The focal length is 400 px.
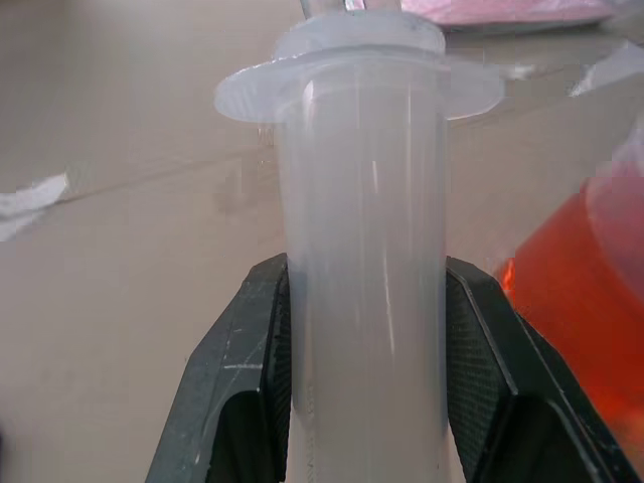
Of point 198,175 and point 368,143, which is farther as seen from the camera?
point 198,175

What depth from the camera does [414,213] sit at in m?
0.077

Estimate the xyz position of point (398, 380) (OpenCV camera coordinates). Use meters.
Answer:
(0.015, 0.026, 0.077)

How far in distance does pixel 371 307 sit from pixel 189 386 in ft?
0.114

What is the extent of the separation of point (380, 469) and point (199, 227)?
139mm

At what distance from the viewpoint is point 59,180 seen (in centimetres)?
18.8

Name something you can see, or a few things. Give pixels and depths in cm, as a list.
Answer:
- syringe (364, 252): 7.6 cm

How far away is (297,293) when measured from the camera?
0.082 m

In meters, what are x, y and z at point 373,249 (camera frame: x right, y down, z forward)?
(0.010, 0.001, 0.076)

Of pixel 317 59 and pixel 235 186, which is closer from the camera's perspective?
pixel 317 59

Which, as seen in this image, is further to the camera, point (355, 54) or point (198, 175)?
point (198, 175)

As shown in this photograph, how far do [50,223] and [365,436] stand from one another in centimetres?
16.9

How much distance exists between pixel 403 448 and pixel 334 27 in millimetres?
84

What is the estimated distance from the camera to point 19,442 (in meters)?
0.132

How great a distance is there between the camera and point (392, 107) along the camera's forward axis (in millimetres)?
77

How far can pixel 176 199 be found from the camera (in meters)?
0.194

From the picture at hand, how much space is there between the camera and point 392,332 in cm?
7.6

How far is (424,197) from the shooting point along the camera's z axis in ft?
0.256
